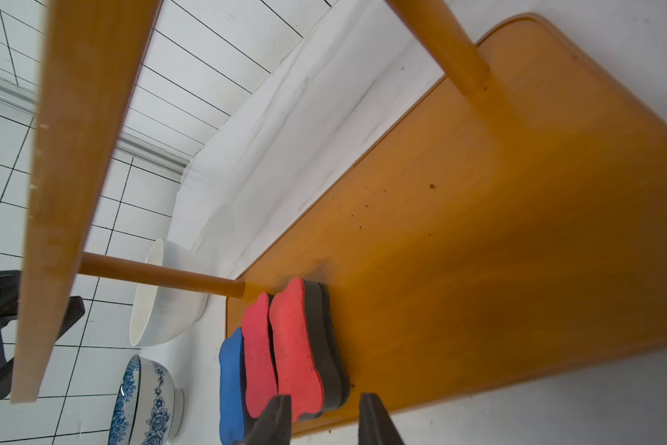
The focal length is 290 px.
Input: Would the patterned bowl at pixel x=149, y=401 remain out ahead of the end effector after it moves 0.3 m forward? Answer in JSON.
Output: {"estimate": false}
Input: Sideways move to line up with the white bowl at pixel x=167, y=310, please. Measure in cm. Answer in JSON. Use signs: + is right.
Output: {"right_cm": -17.1}
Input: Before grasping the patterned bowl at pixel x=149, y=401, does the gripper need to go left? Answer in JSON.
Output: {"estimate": true}
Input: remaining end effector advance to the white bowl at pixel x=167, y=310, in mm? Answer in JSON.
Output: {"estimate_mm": 189}
